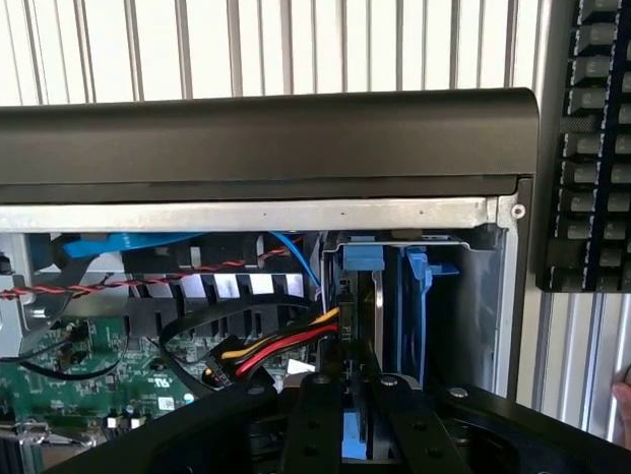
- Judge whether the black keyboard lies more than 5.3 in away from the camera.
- yes
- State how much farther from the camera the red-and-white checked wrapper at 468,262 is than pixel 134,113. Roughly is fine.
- No red-and-white checked wrapper in view, so I can't say.
